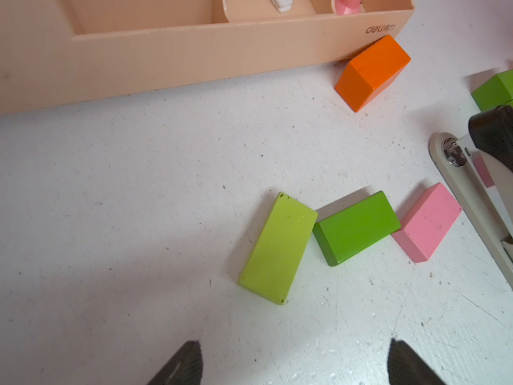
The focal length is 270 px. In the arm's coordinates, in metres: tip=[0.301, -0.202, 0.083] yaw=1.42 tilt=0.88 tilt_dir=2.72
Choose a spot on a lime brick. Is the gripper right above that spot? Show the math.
Lime brick: pixel (271, 266)
Spot straight below the gripper: (257, 340)
Error right in the image ~ 0.004 m
Error up in the image ~ 0.038 m
Image right, in the arm's axes = (cos(yaw), sin(yaw)) = (cos(1.42), sin(1.42)) = (0.150, 0.989)
Image up, in the arm's axes = (-sin(yaw), cos(yaw)) = (-0.989, 0.150)
Move = error right * image right + error up * image up = 0.004 * (0.150, 0.989) + 0.038 * (-0.989, 0.150) = (-0.037, 0.010) m
Goal = tip + move = (0.301, -0.202) + (-0.037, 0.010) = (0.264, -0.192) m
Distance to move = sqrt((-0.037)**2 + 0.010**2) = 0.038 m
Lined up (within 0.02 m)? 0.038 >= 0.02, so no
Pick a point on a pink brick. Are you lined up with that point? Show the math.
Pink brick: pixel (430, 218)
Spot straight below the gripper: (257, 340)
Error right in the image ~ 0.126 m
Error up in the image ~ 0.077 m
Image right, in the arm's axes = (cos(yaw), sin(yaw)) = (cos(1.42), sin(1.42)) = (0.150, 0.989)
Image up, in the arm's axes = (-sin(yaw), cos(yaw)) = (-0.989, 0.150)
Move = error right * image right + error up * image up = 0.126 * (0.150, 0.989) + 0.077 * (-0.989, 0.150) = (-0.057, 0.136) m
Goal = tip + move = (0.301, -0.202) + (-0.057, 0.136) = (0.244, -0.066) m
Distance to move = sqrt((-0.057)**2 + 0.136**2) = 0.147 m
Lined up (within 0.02 m)? 0.147 >= 0.02, so no
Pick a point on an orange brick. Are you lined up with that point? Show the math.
Orange brick: pixel (372, 70)
Spot straight below the gripper: (257, 340)
Error right in the image ~ 0.075 m
Error up in the image ~ 0.182 m
Image right, in the arm's axes = (cos(yaw), sin(yaw)) = (cos(1.42), sin(1.42)) = (0.150, 0.989)
Image up, in the arm's axes = (-sin(yaw), cos(yaw)) = (-0.989, 0.150)
Move = error right * image right + error up * image up = 0.075 * (0.150, 0.989) + 0.182 * (-0.989, 0.150) = (-0.169, 0.101) m
Goal = tip + move = (0.301, -0.202) + (-0.169, 0.101) = (0.132, -0.101) m
Distance to move = sqrt((-0.169)**2 + 0.101**2) = 0.197 m
Lined up (within 0.02 m)? 0.197 >= 0.02, so no
